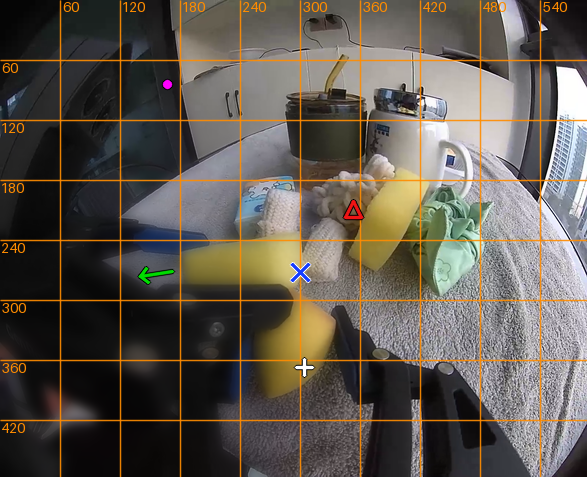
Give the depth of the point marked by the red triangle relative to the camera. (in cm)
16.2
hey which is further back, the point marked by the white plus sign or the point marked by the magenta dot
point marked by the magenta dot
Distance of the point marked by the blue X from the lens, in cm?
11.6
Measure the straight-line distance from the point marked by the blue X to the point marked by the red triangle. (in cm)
7.5
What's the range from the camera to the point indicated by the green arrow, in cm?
17.5
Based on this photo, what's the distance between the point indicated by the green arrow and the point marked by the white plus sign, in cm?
17.3
